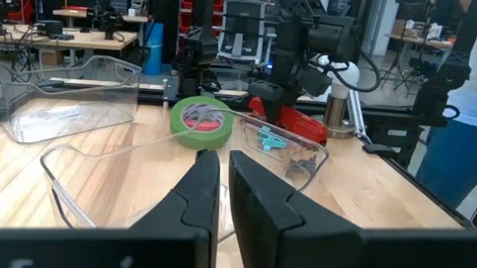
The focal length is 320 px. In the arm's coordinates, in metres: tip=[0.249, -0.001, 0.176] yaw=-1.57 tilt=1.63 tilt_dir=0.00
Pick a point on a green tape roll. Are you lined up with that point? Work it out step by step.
Green tape roll: at (198, 139)
Spot straight below the gripper: below the picture
Gap right in the picture ≈ 0.008 m
Gap up in the picture ≈ 0.410 m
Picture right, in the arm's axes = (cos(yaw), sin(yaw)) = (cos(-1.57), sin(-1.57)) = (0.001, -1.000)
Picture up, in the arm's axes = (-sin(yaw), cos(yaw)) = (1.000, 0.001)
Move = gap right · picture right + gap up · picture up = 0.008 · (0.001, -1.000) + 0.410 · (1.000, 0.001) = (0.410, -0.008) m
New position = tip + move = (0.249, -0.001) + (0.410, -0.008) = (0.659, -0.009) m
Length of the move = √(0.410² + (-0.008)²) = 0.410 m
Lined up (within 0.02 m)? 0.410 ≥ 0.02, so no
